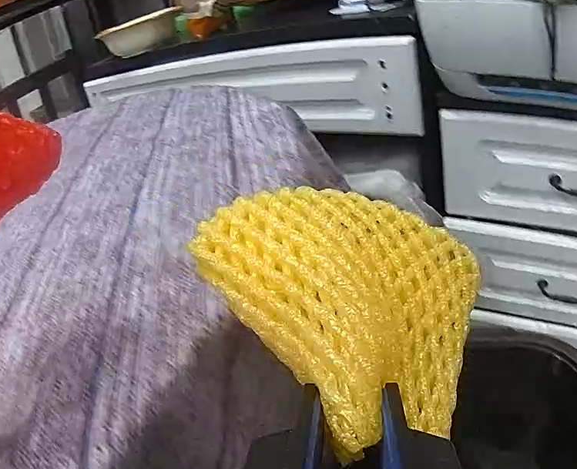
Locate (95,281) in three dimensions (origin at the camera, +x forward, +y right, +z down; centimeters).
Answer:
(25.9, -11.3, 2.5)

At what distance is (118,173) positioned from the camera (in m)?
0.402

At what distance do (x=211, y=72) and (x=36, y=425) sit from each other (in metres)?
0.721

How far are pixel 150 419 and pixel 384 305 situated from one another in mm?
107

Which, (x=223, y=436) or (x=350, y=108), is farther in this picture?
(x=350, y=108)

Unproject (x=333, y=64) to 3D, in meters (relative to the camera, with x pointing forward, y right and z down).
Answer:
(0.670, 0.060, -0.253)

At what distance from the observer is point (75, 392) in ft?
0.612

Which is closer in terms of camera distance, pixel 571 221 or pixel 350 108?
pixel 571 221

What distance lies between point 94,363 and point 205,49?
2.339ft

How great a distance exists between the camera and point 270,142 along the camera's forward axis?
0.361 meters

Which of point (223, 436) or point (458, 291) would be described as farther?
point (223, 436)

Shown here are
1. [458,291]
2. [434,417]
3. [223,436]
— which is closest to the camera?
[434,417]

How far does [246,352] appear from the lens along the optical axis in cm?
22.1

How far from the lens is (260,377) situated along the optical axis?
23.3 cm

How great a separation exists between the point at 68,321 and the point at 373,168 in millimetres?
626

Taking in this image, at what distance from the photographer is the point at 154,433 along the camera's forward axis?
0.171 metres

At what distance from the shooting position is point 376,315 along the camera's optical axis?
12.1 cm

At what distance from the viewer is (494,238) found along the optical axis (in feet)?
2.234

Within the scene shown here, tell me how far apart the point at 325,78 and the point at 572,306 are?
53.0 cm

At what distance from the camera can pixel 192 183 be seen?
0.336m

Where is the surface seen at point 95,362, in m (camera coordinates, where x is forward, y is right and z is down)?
(0.201, -0.091, 0.056)

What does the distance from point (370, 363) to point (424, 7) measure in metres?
0.550

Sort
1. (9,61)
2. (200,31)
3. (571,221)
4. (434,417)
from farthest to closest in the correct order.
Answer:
(9,61)
(200,31)
(571,221)
(434,417)
